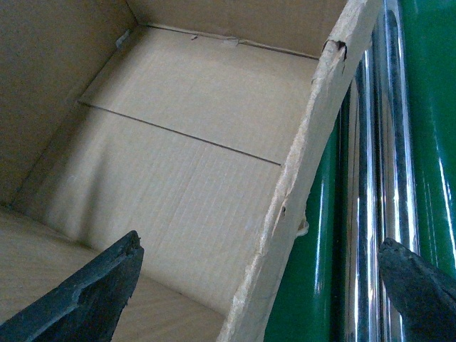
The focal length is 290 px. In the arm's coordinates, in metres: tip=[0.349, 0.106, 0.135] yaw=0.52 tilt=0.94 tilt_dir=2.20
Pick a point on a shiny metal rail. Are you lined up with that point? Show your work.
Shiny metal rail: pixel (370, 179)
Going straight down, the gripper lands at: (258, 241)
Error right in the picture ~ 0.107 m
Error up in the picture ~ 0.100 m
Picture right, in the arm's axes = (cos(yaw), sin(yaw)) = (cos(0.52), sin(0.52)) = (0.868, 0.497)
Picture up, in the arm's axes = (-sin(yaw), cos(yaw)) = (-0.497, 0.868)
Move = error right * picture right + error up * picture up = 0.107 * (0.868, 0.497) + 0.100 * (-0.497, 0.868) = (0.043, 0.140) m
New position = tip + move = (0.349, 0.106) + (0.043, 0.140) = (0.392, 0.246) m
Distance to move = sqrt(0.043**2 + 0.140**2) = 0.146 m
Lined up (within 0.02 m)? 0.146 >= 0.02, so no
